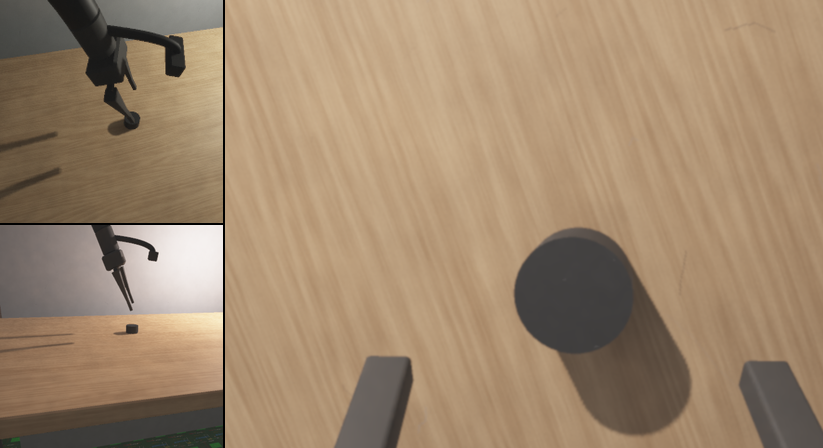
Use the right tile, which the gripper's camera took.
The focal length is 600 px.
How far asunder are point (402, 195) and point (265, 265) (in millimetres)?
63

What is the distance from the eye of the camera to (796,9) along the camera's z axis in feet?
0.62

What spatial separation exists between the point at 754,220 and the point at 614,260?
5.2 cm

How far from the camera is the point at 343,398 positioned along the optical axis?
9.21 inches

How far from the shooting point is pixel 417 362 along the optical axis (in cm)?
22.7

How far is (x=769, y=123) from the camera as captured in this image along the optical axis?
0.19 metres

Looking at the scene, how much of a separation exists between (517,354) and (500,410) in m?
0.02

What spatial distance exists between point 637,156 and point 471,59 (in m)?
0.07

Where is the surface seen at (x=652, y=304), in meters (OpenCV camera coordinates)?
(0.045, 0.028, 0.208)

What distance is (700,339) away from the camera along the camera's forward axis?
0.678 feet

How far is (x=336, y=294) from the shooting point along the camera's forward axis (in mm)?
229

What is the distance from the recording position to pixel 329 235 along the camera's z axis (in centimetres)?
22.6

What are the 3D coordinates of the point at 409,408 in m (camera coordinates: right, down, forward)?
(-0.044, 0.071, 0.230)

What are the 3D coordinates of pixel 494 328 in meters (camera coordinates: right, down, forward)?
(-0.011, 0.038, 0.220)

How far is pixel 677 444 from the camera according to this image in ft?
0.70

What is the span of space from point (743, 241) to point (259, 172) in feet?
0.58

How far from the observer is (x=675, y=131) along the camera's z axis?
0.655 ft

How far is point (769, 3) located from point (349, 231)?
0.16m
